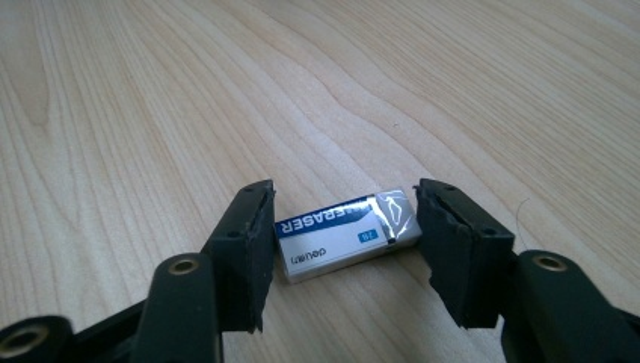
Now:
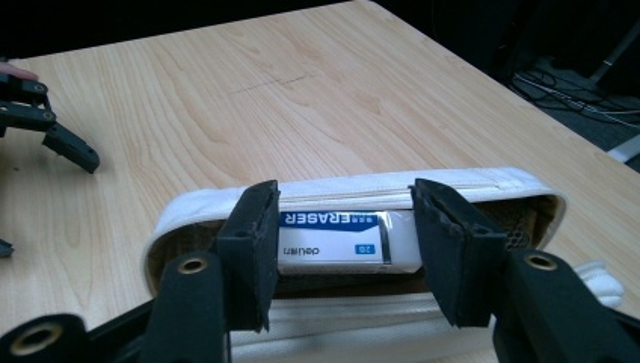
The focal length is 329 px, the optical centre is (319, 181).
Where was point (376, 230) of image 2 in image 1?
moved
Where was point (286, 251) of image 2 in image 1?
moved
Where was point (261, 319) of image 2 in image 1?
on the gripper
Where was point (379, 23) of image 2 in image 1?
out of view
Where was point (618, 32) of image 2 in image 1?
out of view
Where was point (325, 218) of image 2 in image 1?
moved
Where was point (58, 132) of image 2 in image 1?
out of view
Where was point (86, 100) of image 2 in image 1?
out of view
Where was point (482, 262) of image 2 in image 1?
on the gripper
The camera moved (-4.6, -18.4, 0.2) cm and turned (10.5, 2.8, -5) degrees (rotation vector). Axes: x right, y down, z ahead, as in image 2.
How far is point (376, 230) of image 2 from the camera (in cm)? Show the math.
In image 1: it moved, so can't triangulate
Depth ≈ 10.1 cm
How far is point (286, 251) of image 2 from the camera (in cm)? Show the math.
In image 1: it moved, so can't triangulate
Depth ≈ 9.5 cm
